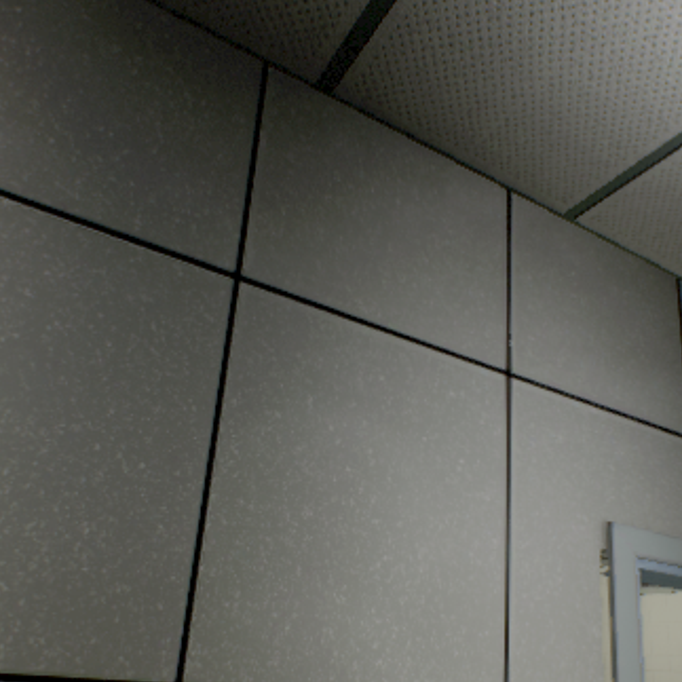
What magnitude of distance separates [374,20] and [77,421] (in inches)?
51.2

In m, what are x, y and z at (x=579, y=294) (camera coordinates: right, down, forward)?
(0.86, -0.15, 2.48)

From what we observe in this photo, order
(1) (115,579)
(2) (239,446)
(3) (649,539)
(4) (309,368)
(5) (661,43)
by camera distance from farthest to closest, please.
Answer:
1. (3) (649,539)
2. (5) (661,43)
3. (4) (309,368)
4. (2) (239,446)
5. (1) (115,579)

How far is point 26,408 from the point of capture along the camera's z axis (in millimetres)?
1422

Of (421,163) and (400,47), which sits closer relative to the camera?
(400,47)

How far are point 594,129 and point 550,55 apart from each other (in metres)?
0.32

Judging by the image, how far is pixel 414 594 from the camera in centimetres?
169

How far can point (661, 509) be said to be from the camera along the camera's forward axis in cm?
230

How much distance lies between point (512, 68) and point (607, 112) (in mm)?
336

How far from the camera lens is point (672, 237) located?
2.60 m

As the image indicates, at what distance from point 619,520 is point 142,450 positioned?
5.17ft

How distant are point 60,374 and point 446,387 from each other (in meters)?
1.06

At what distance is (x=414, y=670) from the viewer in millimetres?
1609

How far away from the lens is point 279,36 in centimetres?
202

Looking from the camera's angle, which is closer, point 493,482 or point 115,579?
point 115,579

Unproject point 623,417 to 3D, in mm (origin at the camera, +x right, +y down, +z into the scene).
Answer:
(1009, 283, 2369)

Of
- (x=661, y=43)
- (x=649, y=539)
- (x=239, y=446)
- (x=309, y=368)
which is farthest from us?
(x=649, y=539)

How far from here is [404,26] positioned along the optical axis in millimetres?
1956

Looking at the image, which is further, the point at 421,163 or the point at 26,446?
the point at 421,163

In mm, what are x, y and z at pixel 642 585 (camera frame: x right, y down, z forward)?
(2012, 1635, 4223)

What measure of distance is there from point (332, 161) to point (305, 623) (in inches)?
52.0

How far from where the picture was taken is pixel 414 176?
7.43ft

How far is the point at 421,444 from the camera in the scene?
1.89 m
